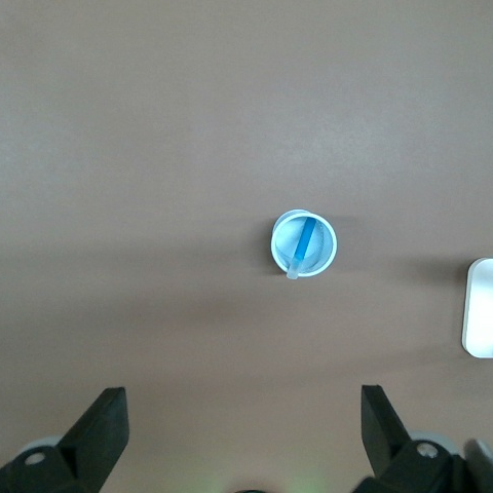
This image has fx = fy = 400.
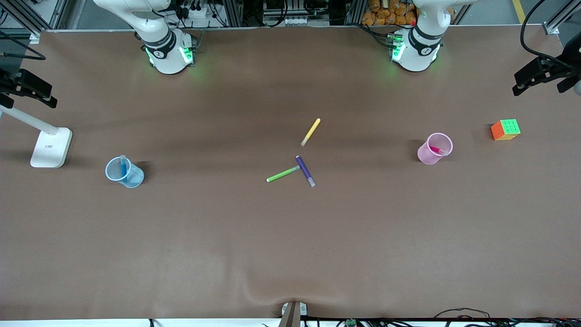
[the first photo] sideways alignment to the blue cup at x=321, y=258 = right: 0.089 m
